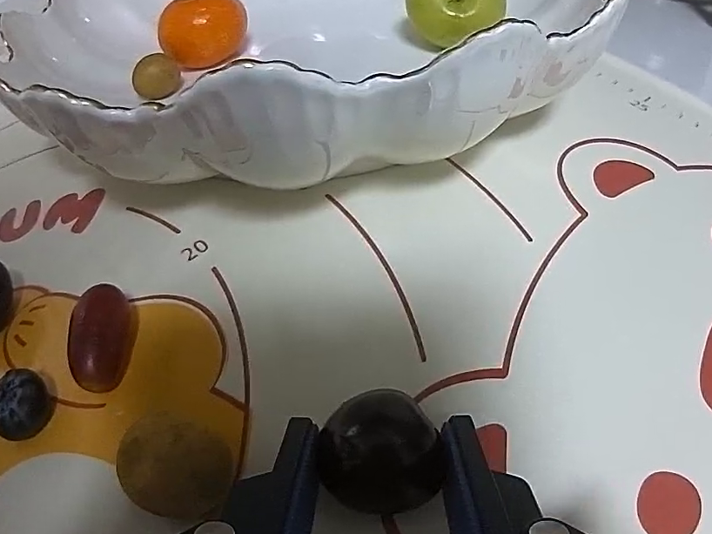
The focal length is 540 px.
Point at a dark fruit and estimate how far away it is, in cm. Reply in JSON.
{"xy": [382, 461], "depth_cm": 10.8}
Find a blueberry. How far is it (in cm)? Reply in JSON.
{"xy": [20, 402], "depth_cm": 12.5}
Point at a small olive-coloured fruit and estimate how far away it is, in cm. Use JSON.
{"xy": [155, 79], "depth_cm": 21.9}
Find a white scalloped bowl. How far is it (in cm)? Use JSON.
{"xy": [334, 87], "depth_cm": 11.8}
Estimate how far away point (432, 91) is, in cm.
12.9
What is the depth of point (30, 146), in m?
0.23
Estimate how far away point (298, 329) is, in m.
0.16
